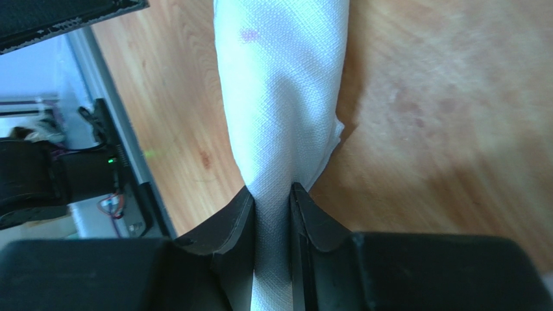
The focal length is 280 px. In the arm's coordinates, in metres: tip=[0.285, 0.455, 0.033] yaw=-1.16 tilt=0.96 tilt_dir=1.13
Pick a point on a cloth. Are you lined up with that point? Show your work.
Cloth: at (281, 37)
Going straight down, the gripper lands at: (295, 178)
Error right in the picture ≈ 0.012 m (as if seen from straight overhead; perspective puts the point's pixel left of the landing spot)
Error up in the picture ≈ 0.073 m
Picture right, in the arm's axes = (cos(yaw), sin(yaw)) = (cos(-1.16), sin(-1.16)) = (0.399, -0.917)
Picture up, in the arm's axes = (-sin(yaw), cos(yaw)) = (0.917, 0.399)
Move = error right * picture right + error up * picture up = 0.012 * (0.399, -0.917) + 0.073 * (0.917, 0.399) = (0.072, 0.018) m
New position = tip + move = (0.285, 0.455) + (0.072, 0.018) = (0.357, 0.473) m
Distance to move = sqrt(0.072^2 + 0.018^2) = 0.074 m
Lined up (within 0.02 m)? 0.074 >= 0.02, so no
